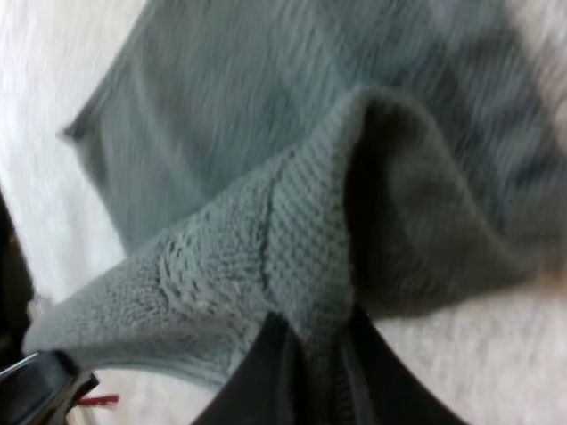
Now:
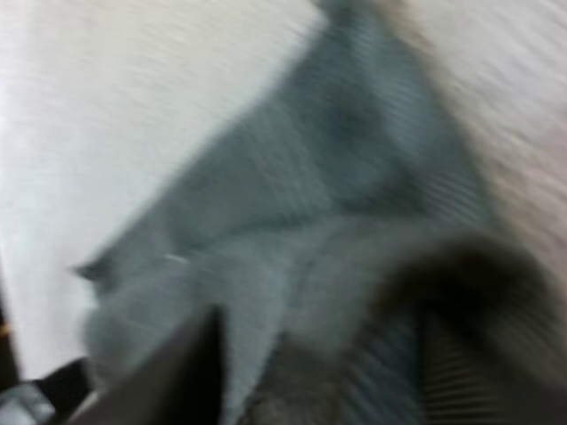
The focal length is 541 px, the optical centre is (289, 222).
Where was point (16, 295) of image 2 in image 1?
[6, 192]
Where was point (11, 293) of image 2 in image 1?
[1, 191]
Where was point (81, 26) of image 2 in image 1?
out of view
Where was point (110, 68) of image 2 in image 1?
out of view
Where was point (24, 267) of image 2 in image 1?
[8, 162]
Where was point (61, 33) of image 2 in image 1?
out of view
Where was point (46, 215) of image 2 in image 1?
[19, 100]
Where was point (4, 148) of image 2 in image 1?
out of view
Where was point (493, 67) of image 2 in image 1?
out of view
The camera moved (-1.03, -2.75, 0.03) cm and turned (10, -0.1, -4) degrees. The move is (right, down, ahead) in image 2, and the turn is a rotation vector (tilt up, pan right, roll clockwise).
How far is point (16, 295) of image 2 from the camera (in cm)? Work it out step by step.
Match in image 1: (6, 192)
Lens distortion: small
Without the rotation = (6, 192) rotated by (-10, 0.1, 4) degrees = (6, 267)
Parallax in y = 267 - 295 = -28 px
Pixels from centre = 267 - 222 = 45 px
Depth = (focal length * move down - pixels from centre * move ahead) / parallax = (541 * (-2.75) - 45 * 0.03) / (-28) = (-1487.75 - 1.35) / (-28) = -1489.1 / (-28) = 53.2 cm
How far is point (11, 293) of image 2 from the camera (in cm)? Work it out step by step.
Match in image 1: (1, 191)
Lens distortion: small
Without the rotation = (1, 191) rotated by (-10, 0.1, 4) degrees = (1, 266)
Parallax in y = 266 - 293 = -27 px
Pixels from centre = 266 - 222 = 44 px
Depth = (focal length * move down - pixels from centre * move ahead) / parallax = (541 * (-2.75) - 44 * 0.03) / (-27) = (-1487.75 - 1.32) / (-27) = -1489.07 / (-27) = 55.2 cm
